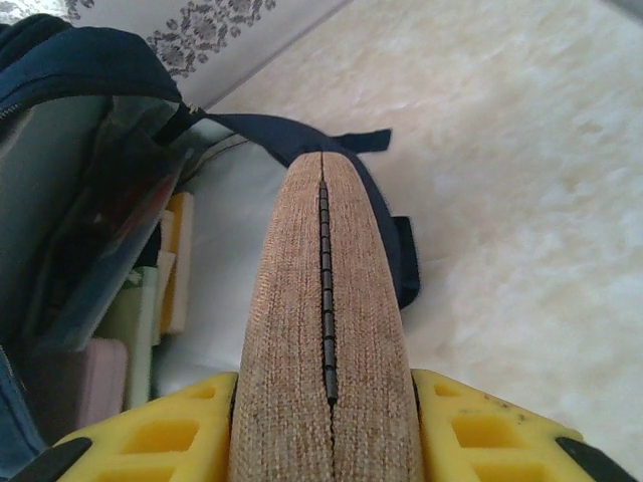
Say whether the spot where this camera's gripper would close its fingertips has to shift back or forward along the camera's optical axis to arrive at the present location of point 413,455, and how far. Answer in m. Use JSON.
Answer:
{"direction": "back", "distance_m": 0.028}

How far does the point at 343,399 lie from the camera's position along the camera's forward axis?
2.69 inches

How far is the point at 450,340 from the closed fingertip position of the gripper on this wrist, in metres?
0.20

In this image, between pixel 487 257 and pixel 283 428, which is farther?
pixel 487 257

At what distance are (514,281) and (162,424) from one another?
0.841ft

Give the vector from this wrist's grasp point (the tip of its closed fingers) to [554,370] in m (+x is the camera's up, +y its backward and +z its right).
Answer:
(-0.040, -0.144, 0.140)

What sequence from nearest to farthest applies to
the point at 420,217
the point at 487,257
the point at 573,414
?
the point at 573,414 → the point at 487,257 → the point at 420,217

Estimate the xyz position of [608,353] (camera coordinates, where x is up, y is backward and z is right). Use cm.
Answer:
(-6.4, -22.8, 16.7)

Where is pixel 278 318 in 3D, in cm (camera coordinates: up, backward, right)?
(-1.5, -8.0, -0.9)

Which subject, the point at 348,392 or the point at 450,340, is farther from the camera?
the point at 450,340

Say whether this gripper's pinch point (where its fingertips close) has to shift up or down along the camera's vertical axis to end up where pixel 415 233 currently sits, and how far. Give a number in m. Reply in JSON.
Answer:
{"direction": "up", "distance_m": 0.045}

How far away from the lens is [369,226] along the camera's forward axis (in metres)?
0.10

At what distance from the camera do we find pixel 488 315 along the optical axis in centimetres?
26.9

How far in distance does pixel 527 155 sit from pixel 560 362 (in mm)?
156

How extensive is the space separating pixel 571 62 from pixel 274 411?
37.4cm

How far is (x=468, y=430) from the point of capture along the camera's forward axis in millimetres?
71

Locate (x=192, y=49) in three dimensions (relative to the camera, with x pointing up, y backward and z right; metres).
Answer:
(0.271, -0.543, -0.179)

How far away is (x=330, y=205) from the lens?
107 mm

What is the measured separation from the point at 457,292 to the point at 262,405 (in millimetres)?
245

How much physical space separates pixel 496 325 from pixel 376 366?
22.0 centimetres

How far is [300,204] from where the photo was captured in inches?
4.25

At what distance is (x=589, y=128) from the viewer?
289mm

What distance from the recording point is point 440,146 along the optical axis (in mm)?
347

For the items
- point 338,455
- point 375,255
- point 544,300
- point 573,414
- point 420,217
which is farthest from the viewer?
point 420,217

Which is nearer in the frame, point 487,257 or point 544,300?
point 544,300

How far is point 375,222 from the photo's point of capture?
111 millimetres

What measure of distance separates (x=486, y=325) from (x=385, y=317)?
8.36 inches
